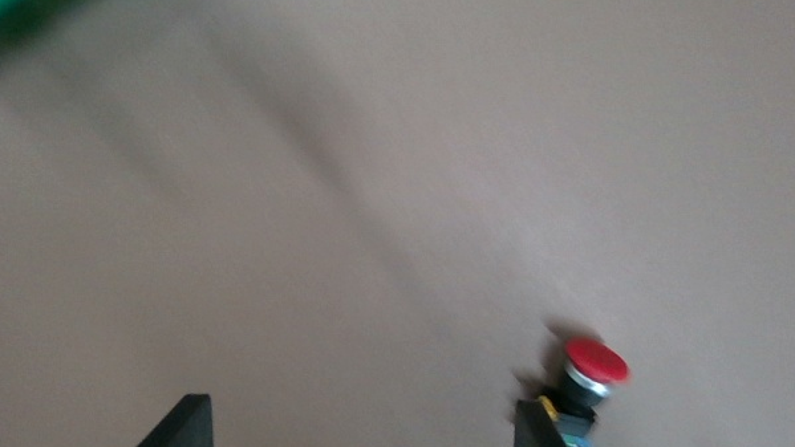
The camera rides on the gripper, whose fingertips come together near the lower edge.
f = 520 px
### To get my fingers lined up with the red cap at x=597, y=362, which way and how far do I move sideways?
right by 0.129 m

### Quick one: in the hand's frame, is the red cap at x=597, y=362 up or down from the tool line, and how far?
down by 0.025 m

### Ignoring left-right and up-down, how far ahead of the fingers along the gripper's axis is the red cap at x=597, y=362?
0.137 m

